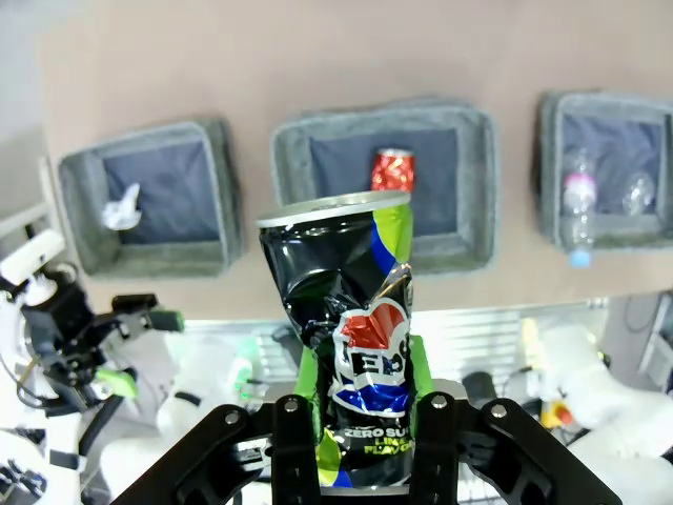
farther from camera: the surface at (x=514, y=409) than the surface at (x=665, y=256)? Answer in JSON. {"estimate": false}
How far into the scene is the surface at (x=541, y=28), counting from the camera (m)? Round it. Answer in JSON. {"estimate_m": 0.43}
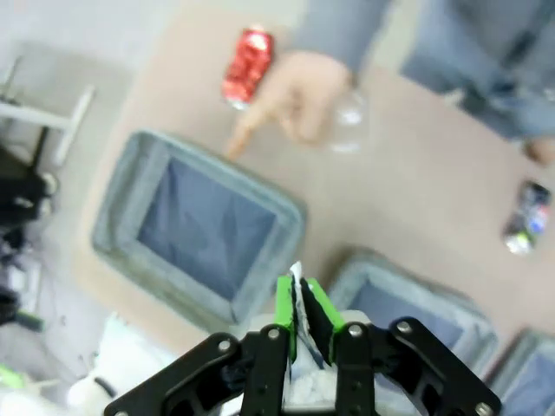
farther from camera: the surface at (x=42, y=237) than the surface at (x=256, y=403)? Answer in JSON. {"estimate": true}
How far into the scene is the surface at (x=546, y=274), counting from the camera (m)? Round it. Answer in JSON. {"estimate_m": 0.42}
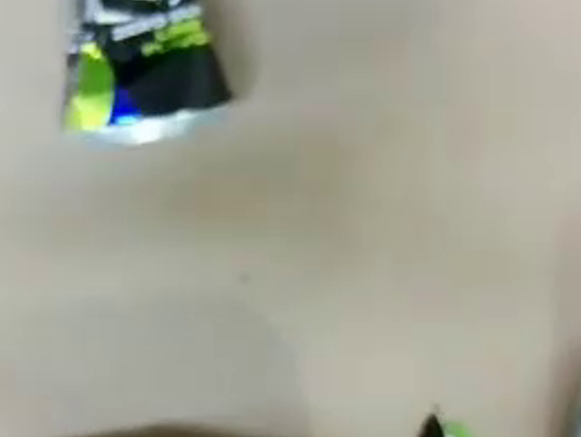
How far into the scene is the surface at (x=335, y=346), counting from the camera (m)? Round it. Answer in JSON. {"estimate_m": 0.28}
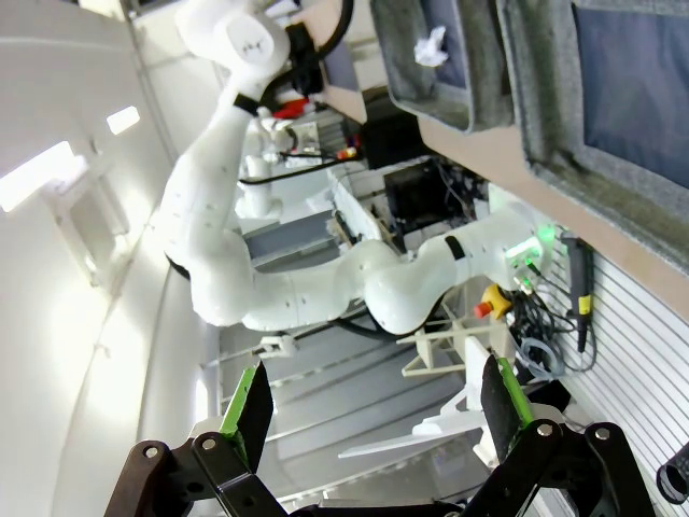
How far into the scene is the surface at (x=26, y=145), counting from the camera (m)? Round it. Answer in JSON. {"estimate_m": 1.79}
